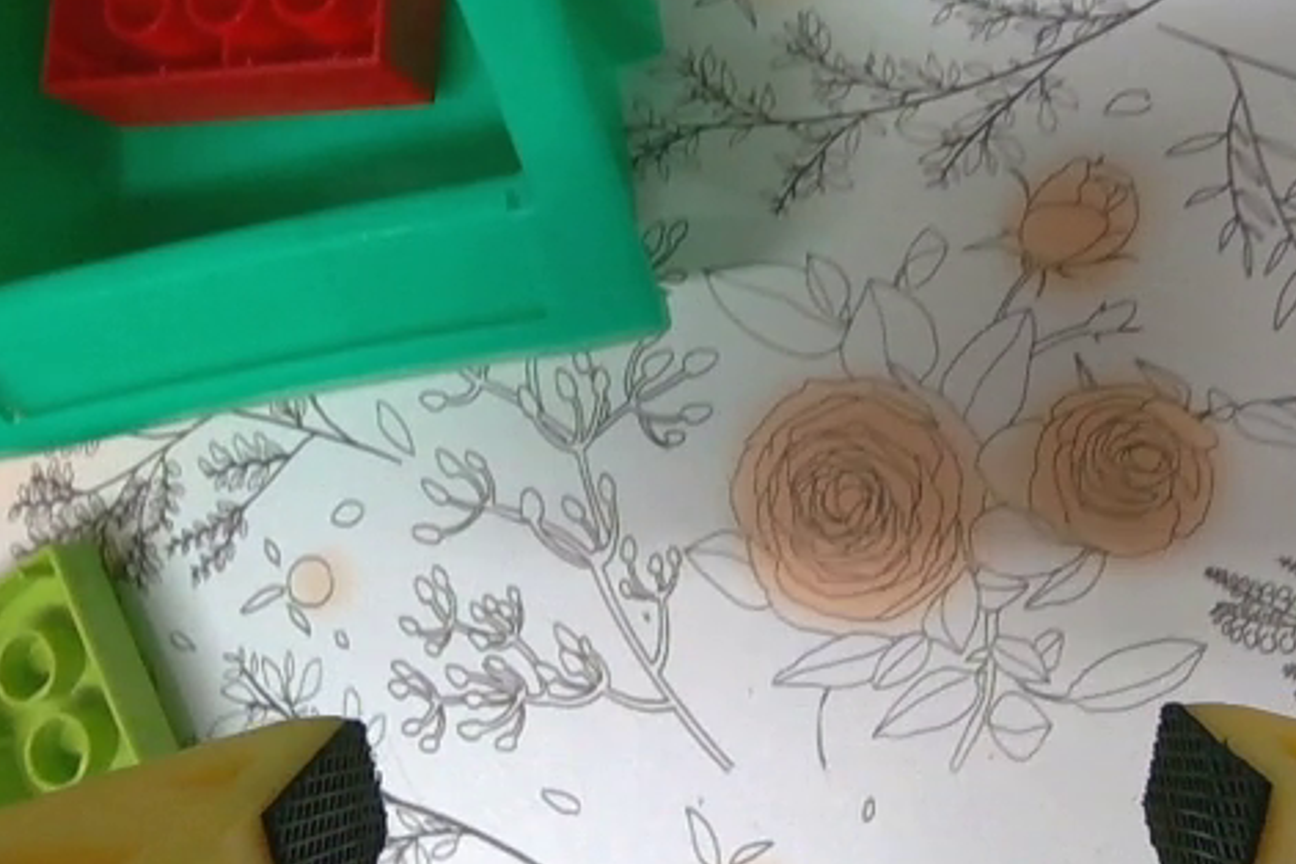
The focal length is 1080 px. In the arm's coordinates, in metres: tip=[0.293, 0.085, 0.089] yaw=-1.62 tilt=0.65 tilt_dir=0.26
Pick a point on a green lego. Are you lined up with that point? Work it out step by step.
Green lego: pixel (42, 683)
Going straight down, the gripper lands at: (869, 662)
Gap right in the image ≈ -0.147 m
Gap up in the image ≈ -0.005 m
Image right, in the arm's axes = (cos(yaw), sin(yaw)) = (cos(-1.62), sin(-1.62)) = (-0.049, -0.999)
Image up, in the arm's axes = (-sin(yaw), cos(yaw)) = (0.999, -0.049)
Move = gap right × image right + gap up × image up = -0.147 × (-0.049, -0.999) + (-0.005) × (0.999, -0.049) = (0.002, 0.147) m
New position = tip + move = (0.293, 0.085) + (0.002, 0.147) = (0.295, 0.232) m
Distance to move = √(0.002² + 0.147²) = 0.147 m
Lined up (within 0.02 m)? 0.147 ≥ 0.02, so no
